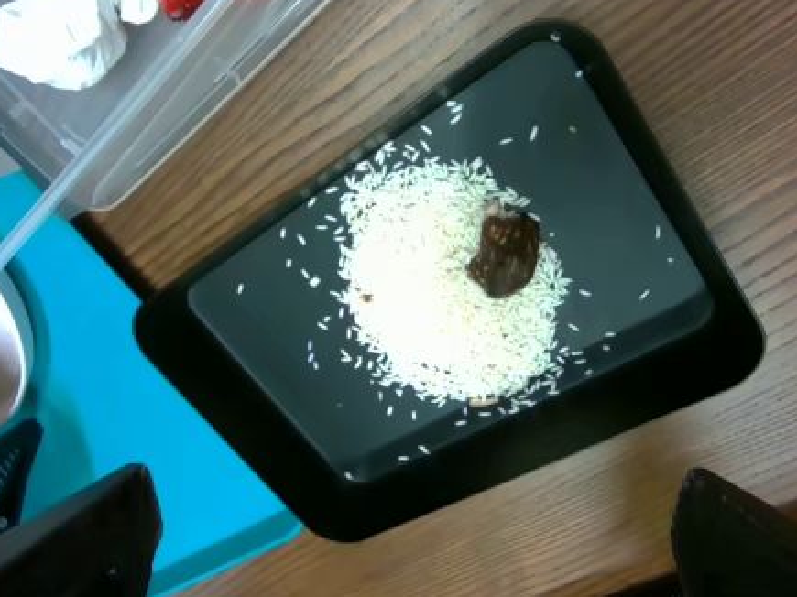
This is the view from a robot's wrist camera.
1. Please identify which of the rice located at <460, 345> and the black tray located at <334, 455> is closest to the gripper fingertips.
The rice
